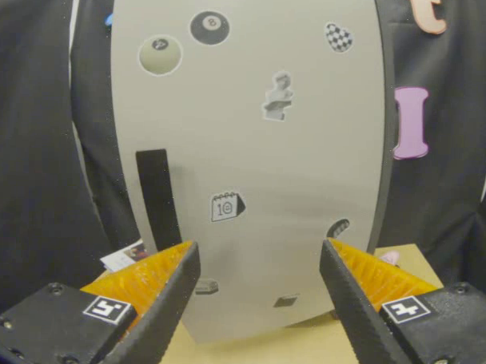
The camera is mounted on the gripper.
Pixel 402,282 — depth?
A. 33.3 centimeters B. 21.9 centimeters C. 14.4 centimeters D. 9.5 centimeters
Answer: D.
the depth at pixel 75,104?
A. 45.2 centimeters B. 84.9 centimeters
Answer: B.
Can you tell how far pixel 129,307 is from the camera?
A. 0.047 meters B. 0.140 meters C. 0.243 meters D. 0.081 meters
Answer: D.
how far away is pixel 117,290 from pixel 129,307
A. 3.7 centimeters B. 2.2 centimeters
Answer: B.
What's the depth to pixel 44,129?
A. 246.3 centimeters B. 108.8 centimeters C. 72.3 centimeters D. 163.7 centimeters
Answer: C.
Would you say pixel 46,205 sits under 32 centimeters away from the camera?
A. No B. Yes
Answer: A.
